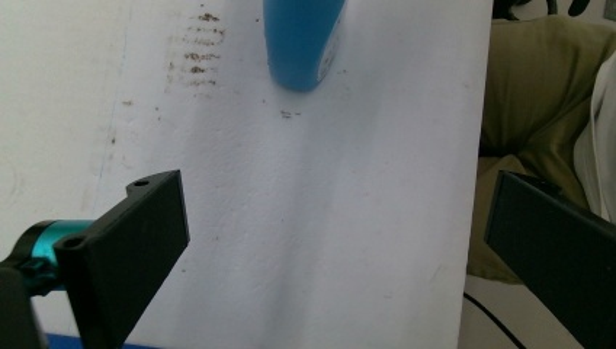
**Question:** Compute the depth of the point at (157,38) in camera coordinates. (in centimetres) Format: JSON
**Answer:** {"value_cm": 25.4}

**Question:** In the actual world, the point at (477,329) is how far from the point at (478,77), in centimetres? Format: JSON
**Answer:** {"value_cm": 87.4}

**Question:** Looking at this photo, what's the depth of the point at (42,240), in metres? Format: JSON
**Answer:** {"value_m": 0.071}

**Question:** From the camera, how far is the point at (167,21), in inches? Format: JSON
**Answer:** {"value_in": 10.1}

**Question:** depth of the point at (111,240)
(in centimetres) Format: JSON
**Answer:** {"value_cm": 6.5}

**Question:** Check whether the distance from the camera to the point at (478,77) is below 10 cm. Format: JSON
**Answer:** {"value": false}

